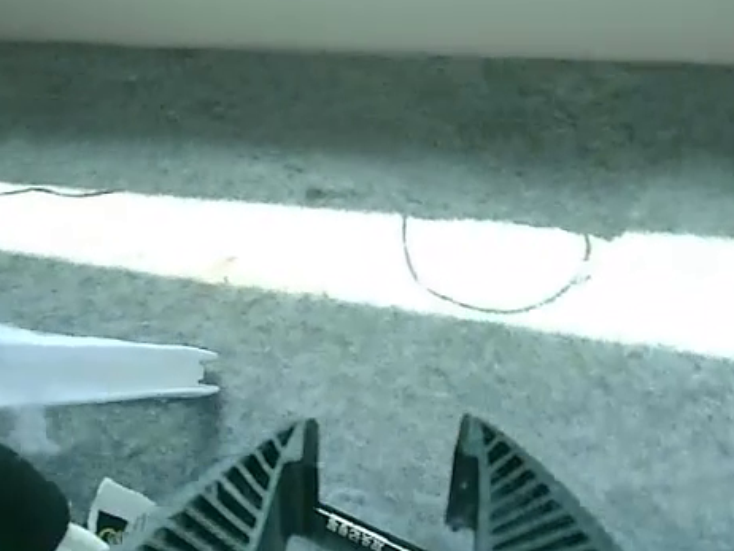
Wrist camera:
### Find out if the spot at (383,45) is farther than 0.32 meters from the camera
Yes.

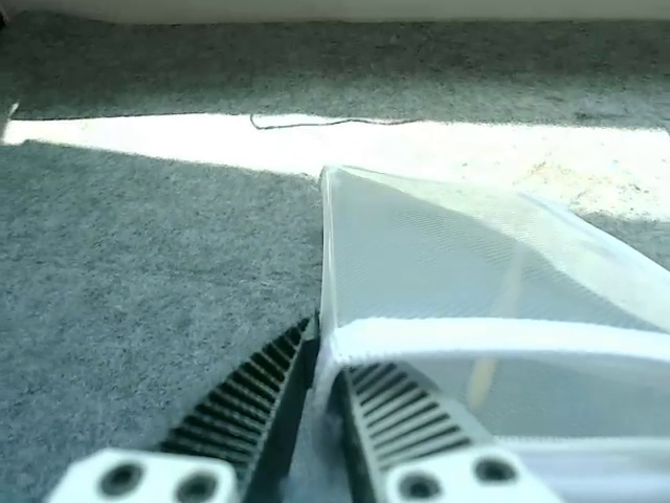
### Find out if the spot at (452,55) is farther than 0.2 meters from the camera
Yes.

